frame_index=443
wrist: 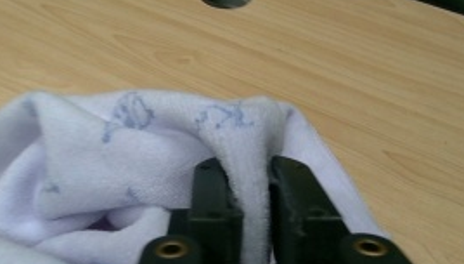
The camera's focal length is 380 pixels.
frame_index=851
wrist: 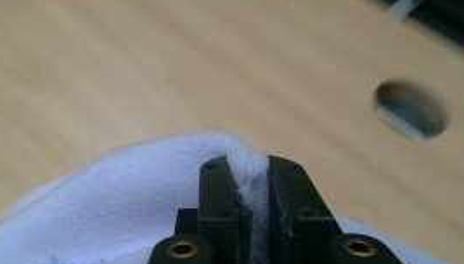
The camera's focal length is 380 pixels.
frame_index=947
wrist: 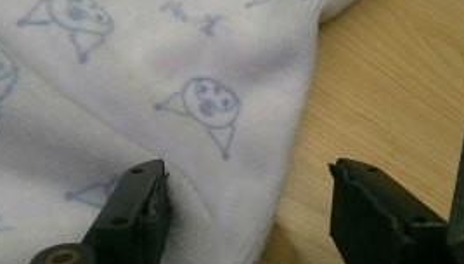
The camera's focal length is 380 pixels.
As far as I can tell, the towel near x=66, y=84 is 11.3 cm from the camera.
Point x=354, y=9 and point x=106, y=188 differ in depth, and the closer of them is point x=106, y=188.
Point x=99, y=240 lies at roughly 6.6 cm from the camera.
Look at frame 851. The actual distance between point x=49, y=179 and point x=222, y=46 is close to 13.9 cm.
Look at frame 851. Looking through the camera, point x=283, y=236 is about 8.1 cm away.
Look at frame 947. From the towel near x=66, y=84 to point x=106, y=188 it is 3.6 cm.
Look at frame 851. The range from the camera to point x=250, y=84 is 23.9 cm.
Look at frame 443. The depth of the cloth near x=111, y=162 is 12.7 cm.
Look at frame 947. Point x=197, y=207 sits 9.9 cm from the camera.
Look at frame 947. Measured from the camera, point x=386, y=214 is 7.3 cm away.
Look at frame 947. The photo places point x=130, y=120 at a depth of 11.2 cm.
